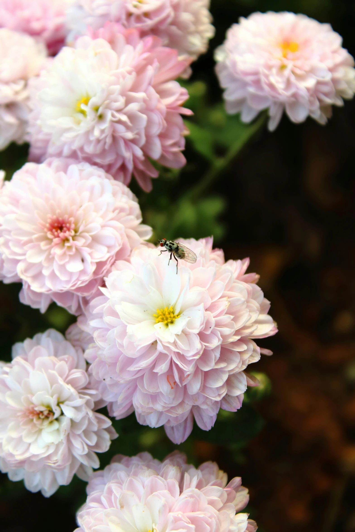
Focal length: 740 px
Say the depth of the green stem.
0.202 metres

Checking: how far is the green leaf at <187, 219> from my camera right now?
0.197 metres

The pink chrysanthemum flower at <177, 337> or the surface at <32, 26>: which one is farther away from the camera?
the surface at <32, 26>

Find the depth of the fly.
0.140 metres

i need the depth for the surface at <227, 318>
0.135 metres

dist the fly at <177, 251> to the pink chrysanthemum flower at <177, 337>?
0.016 metres

